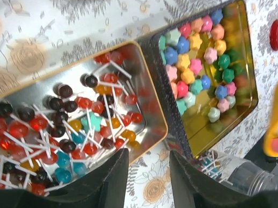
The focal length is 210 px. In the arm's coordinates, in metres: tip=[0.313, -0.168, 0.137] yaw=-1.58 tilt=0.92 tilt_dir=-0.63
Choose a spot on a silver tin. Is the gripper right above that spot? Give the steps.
Silver tin: pixel (136, 62)
Spot straight below the gripper: (94, 132)
Gap right in the image ≈ 0.046 m
Gap up in the image ≈ 0.075 m
Image right, in the arm's axes = (cos(yaw), sin(yaw)) = (cos(-1.58), sin(-1.58)) = (-0.009, -1.000)
Image up, in the arm's axes = (-sin(yaw), cos(yaw)) = (1.000, -0.009)
Move = gap right × image right + gap up × image up = 0.046 × (-0.009, -1.000) + 0.075 × (1.000, -0.009) = (0.075, -0.047) m
New position = tip + move = (0.313, -0.168) + (0.075, -0.047) = (0.388, -0.215) m
Length of the move = √(0.075² + (-0.047)²) = 0.089 m
Lined up (within 0.02 m)? 0.089 ≥ 0.02, so no
